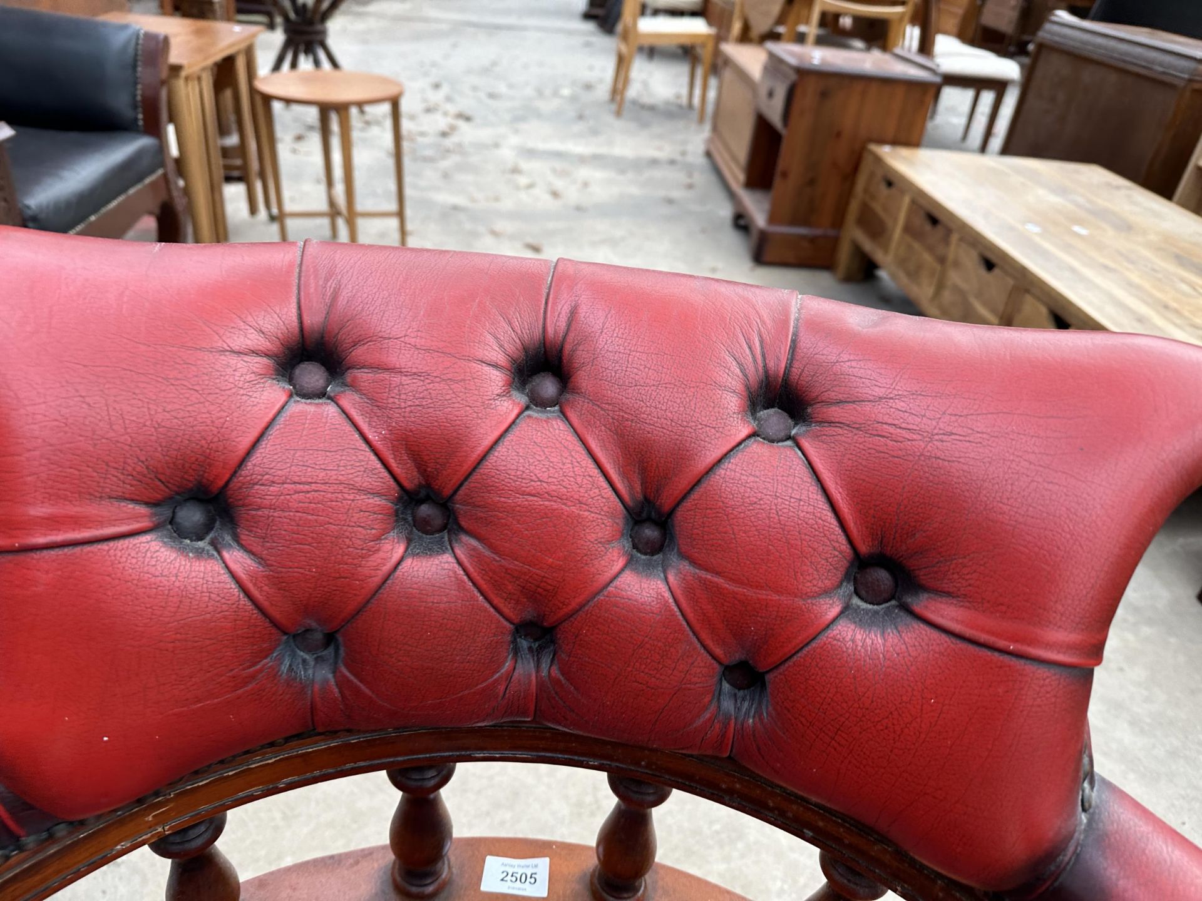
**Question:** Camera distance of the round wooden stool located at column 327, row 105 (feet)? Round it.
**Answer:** That's 10 feet.

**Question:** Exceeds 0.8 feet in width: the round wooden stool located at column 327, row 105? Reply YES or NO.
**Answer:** YES

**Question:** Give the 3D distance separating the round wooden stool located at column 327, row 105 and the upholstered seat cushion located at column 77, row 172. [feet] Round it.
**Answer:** It comes to 3 feet.

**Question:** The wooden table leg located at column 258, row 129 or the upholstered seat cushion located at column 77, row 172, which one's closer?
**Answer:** The nearer one is the upholstered seat cushion.

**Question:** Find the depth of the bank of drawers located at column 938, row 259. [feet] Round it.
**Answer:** Around 10 feet.

